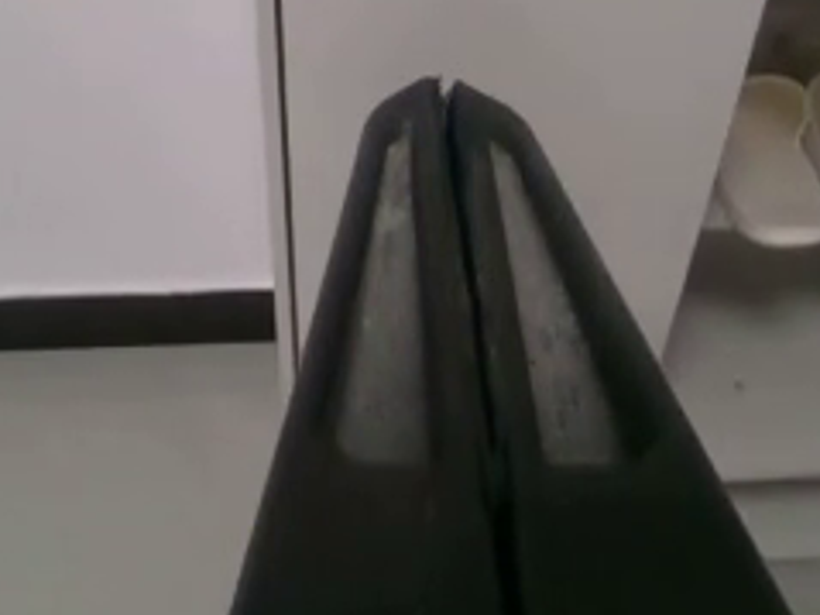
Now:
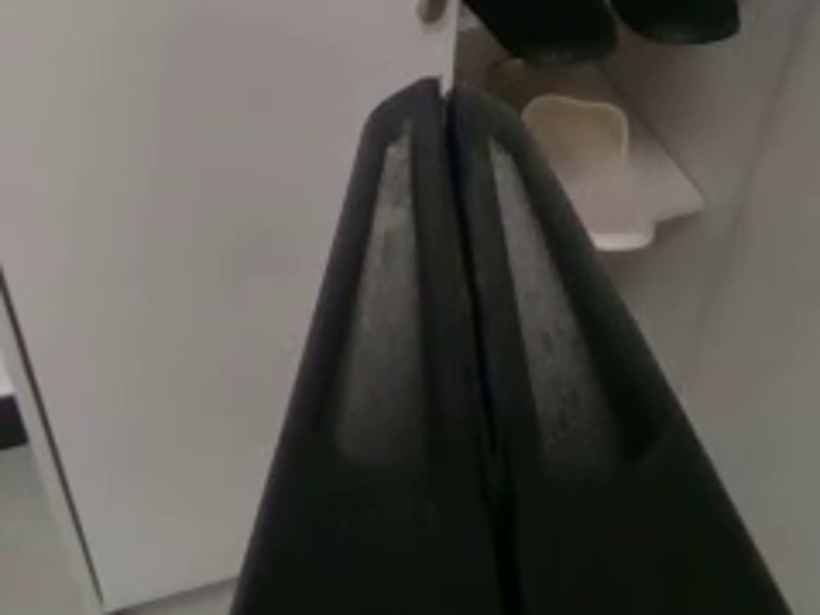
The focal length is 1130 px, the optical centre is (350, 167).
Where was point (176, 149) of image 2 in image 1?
[480, 31]
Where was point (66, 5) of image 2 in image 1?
out of view
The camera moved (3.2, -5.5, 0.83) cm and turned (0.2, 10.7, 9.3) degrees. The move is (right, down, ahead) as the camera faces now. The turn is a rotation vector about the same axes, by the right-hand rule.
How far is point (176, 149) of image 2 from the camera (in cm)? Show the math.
In image 1: (480, 31)
Lens distortion: small
Without the rotation = (480, 31) rotated by (-0.2, -10.7, -9.3) degrees = (246, 33)
Shift in y = 33 - 149 = -116 px
Pixels from centre = 33 - 167 = -134 px
Depth = (focal length * move down - pixels from centre * move ahead) / shift = (1130 * (-5.5) - (-134) * 0.83) / (-116) = (-6215 - (-111.22)) / (-116) = -6103.78 / (-116) = 52.6 cm
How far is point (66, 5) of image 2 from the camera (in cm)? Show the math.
In image 1: out of view, so can't triangulate
Depth: about 45.8 cm
